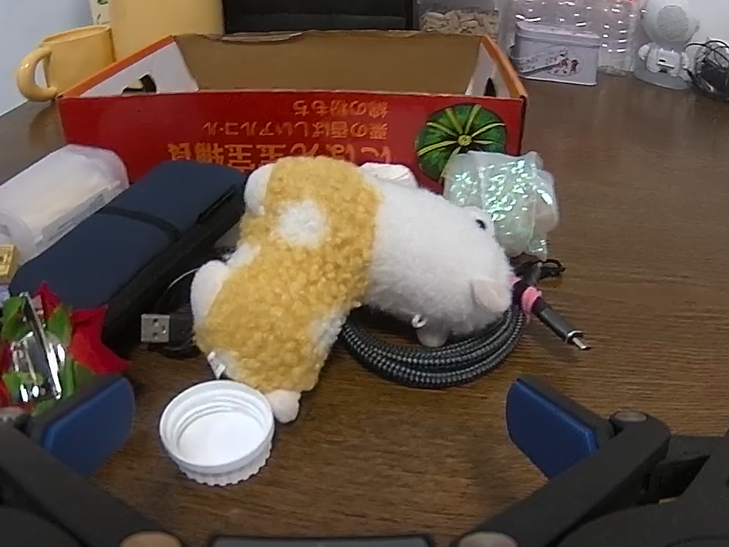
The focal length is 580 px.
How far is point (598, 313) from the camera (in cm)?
26.6
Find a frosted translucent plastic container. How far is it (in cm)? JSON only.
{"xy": [44, 200], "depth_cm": 31.0}
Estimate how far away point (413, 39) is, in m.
0.540
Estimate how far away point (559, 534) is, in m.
0.059
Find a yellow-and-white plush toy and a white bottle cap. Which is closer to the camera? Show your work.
Yellow-and-white plush toy: pixel (331, 239), depth ≈ 22.0 cm
White bottle cap: pixel (215, 427), depth ≈ 19.7 cm
Compare the depths: 19.7 < 22.0
Closer to the camera: white bottle cap
